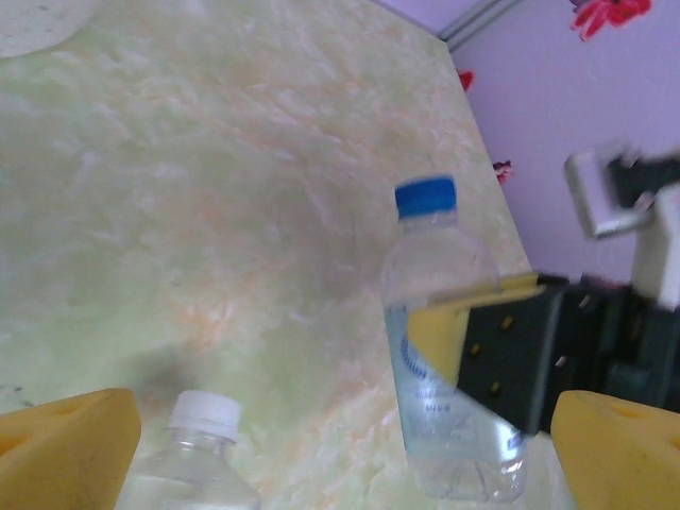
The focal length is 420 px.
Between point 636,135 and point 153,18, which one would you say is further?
point 636,135

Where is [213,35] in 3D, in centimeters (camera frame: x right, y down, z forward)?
(-9.8, -16.9, 31.9)

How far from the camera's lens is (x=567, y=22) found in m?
0.610

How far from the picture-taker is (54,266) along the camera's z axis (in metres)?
0.198

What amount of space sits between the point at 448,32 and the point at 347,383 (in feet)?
2.108

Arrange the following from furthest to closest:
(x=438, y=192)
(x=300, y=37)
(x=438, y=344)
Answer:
(x=300, y=37), (x=438, y=192), (x=438, y=344)

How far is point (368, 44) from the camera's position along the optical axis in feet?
1.601

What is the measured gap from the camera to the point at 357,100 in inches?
17.01

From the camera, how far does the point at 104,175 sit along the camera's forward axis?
228 mm

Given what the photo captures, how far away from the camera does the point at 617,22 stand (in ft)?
1.873

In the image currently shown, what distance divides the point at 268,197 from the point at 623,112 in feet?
1.792

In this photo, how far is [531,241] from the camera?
67.4cm

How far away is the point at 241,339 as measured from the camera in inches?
9.99

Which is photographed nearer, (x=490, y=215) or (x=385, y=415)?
(x=385, y=415)

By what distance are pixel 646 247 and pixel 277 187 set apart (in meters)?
0.230

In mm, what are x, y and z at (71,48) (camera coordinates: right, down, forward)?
(-155, -119, 238)

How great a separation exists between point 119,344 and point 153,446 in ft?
0.172

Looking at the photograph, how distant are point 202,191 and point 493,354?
0.649 feet

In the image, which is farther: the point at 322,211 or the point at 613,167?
the point at 322,211

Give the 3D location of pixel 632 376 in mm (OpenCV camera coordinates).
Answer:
(106, 44, 149)

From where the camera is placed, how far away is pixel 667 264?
0.523ft

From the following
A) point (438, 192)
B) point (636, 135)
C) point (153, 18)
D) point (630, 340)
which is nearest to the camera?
point (630, 340)

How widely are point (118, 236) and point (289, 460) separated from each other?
16.2cm
